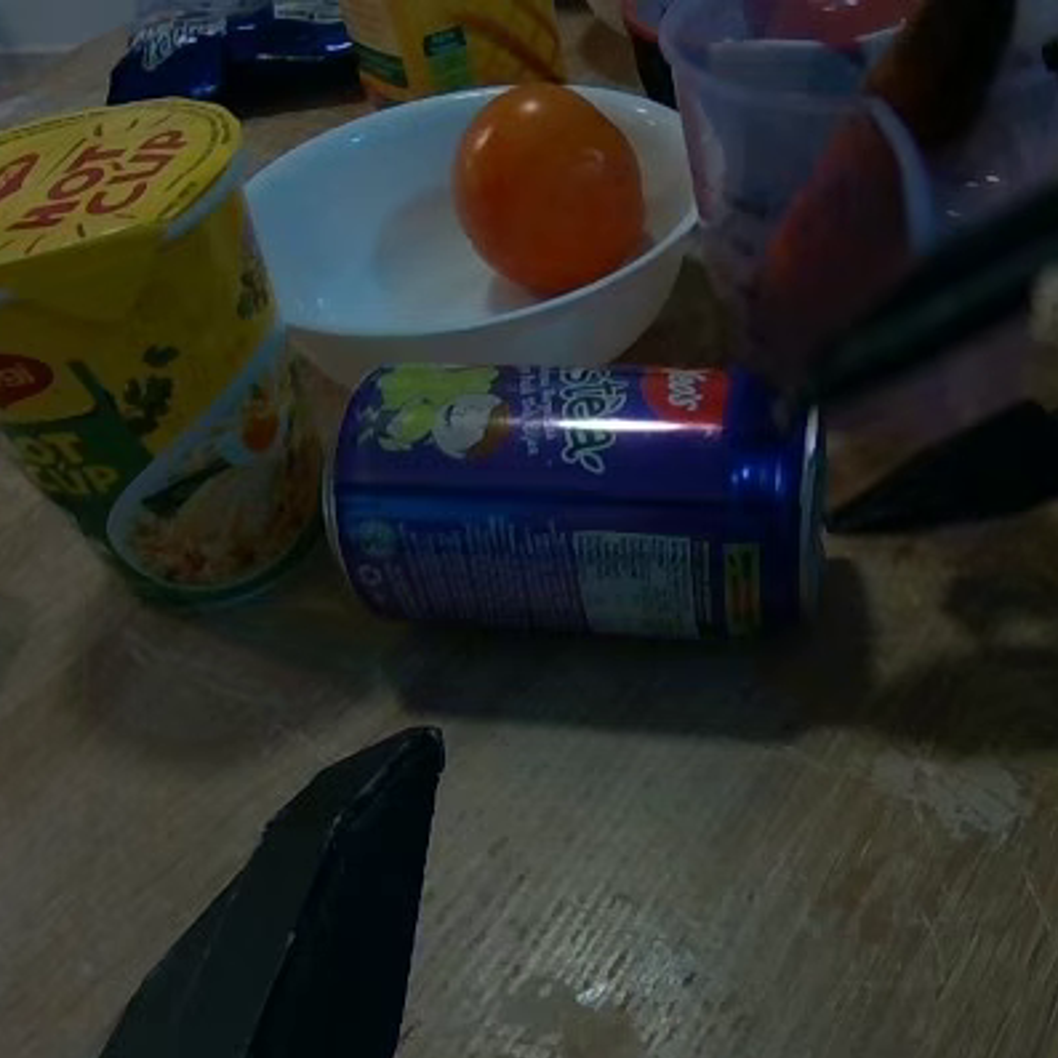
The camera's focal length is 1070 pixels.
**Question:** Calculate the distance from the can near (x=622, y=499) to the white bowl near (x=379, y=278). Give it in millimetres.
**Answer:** 205 mm.

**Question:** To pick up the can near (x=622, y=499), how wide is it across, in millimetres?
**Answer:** 62 mm.

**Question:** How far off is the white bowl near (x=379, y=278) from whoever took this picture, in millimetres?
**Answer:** 385 mm.

